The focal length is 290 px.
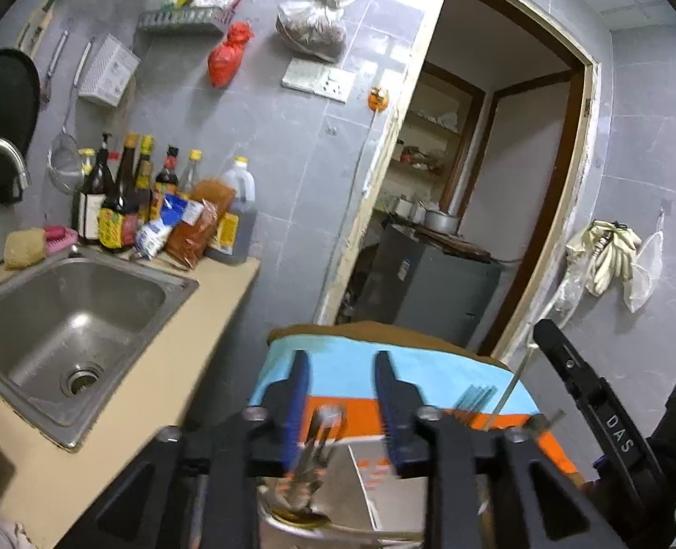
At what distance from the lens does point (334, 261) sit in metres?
0.787

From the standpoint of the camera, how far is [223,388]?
88.4 cm

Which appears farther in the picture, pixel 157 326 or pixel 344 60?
pixel 344 60

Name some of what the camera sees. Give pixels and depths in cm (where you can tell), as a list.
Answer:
- steel sink (65, 306)
- oil jug (234, 221): 62.1 cm
- beige counter (126, 409): 22.0 cm
- socket plate (319, 81): 60.9 cm
- curved tap (13, 151)

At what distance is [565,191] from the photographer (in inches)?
31.24

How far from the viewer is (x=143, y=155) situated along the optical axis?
576 mm

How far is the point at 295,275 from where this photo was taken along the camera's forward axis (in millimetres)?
787

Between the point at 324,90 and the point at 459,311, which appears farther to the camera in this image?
the point at 459,311

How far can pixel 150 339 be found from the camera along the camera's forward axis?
0.333m

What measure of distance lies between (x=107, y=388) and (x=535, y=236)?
4.172ft

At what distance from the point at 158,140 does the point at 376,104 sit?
23.24 inches

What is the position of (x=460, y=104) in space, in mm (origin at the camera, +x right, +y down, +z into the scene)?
(949, -1339, 1832)

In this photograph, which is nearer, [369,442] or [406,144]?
[369,442]

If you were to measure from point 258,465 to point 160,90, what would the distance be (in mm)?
892

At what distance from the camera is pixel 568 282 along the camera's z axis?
0.723 meters

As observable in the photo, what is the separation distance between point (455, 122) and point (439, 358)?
1.982 m

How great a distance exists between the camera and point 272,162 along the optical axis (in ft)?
2.227

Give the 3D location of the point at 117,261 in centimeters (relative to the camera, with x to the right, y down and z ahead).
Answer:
(-46.8, -3.4, 48.4)
